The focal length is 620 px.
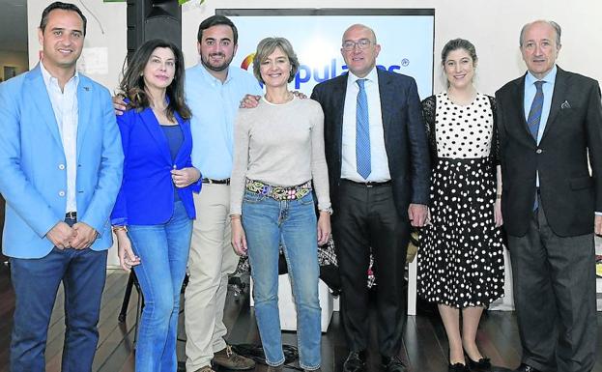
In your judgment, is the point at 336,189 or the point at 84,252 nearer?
the point at 84,252

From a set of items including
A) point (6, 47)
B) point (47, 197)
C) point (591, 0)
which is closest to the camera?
point (47, 197)

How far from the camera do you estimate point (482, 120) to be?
3029 mm

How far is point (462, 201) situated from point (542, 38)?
0.85 metres

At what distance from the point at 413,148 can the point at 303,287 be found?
855 mm

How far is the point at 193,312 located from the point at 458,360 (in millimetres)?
1372

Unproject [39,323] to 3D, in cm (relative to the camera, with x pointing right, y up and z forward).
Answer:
(-95, -50, 226)

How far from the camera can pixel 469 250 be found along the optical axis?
3.07 meters

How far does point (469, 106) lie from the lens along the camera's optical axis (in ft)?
10.0

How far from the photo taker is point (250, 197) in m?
2.86

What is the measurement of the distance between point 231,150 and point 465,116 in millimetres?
1151

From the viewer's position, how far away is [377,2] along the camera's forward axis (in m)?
5.31

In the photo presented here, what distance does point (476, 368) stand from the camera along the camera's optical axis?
126 inches

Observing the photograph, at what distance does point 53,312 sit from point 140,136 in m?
2.30

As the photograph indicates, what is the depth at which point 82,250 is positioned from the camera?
234 cm

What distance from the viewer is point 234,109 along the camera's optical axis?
10.0 ft

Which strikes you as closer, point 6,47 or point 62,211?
point 62,211

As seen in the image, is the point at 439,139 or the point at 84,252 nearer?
the point at 84,252

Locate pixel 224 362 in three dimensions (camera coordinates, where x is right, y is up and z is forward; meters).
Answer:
(-0.40, -0.92, 3.24)

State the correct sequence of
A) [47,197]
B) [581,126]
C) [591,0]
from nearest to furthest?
[47,197] → [581,126] → [591,0]

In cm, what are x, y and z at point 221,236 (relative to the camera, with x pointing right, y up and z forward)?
(-39, -25, 305)

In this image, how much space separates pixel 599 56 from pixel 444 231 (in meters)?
3.02

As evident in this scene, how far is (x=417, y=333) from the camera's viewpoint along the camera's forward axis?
386cm
